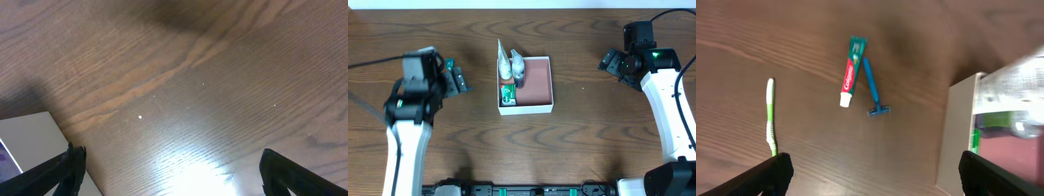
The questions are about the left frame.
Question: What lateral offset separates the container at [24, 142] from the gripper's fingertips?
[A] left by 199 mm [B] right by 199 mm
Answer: [A]

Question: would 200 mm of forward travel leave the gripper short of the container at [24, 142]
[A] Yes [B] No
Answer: [B]

